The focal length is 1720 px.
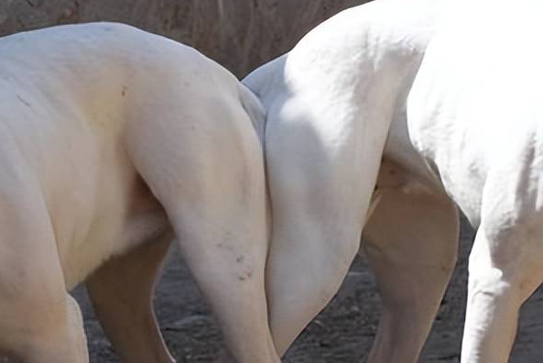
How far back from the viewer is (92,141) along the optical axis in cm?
432

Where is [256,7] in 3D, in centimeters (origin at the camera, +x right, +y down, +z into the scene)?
(-9, -110, 1098)

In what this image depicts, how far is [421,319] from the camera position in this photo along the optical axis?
4875 mm

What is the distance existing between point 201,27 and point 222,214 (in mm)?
6104

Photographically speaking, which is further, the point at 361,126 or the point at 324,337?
the point at 324,337

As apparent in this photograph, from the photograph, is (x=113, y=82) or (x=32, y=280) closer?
(x=32, y=280)

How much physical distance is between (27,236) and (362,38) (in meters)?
1.28

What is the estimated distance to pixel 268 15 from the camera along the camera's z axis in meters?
11.1

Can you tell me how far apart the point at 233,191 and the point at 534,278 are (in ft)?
2.72

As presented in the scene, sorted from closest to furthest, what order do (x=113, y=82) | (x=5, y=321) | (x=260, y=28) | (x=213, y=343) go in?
1. (x=5, y=321)
2. (x=113, y=82)
3. (x=213, y=343)
4. (x=260, y=28)

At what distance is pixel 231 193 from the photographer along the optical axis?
444 cm

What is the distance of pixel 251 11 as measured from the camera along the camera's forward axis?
35.8ft

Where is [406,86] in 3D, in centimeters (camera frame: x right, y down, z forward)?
(35, -25, 454)

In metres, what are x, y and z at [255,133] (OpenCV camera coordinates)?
(-0.04, -0.13, 4.60)

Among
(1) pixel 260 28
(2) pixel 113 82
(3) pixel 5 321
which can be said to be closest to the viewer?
(3) pixel 5 321

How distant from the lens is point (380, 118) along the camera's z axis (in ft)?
15.0

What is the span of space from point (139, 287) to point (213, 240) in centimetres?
55

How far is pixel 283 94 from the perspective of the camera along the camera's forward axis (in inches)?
187

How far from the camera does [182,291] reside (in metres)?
7.61

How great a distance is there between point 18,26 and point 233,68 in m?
2.11

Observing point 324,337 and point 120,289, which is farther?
point 324,337

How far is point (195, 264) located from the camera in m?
4.37

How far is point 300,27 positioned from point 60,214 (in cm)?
751
